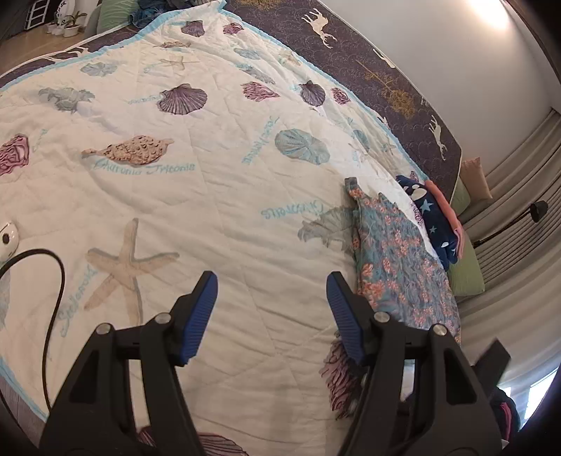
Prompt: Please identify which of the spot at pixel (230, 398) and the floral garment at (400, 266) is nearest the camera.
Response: spot at pixel (230, 398)

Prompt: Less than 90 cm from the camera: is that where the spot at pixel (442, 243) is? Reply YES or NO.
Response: YES

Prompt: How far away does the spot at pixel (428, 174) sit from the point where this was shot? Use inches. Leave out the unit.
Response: 38.7

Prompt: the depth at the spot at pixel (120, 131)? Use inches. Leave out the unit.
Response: 10.8

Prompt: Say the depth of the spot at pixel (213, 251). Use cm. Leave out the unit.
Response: 20.9

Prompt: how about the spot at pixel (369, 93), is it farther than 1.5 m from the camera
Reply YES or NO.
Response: NO

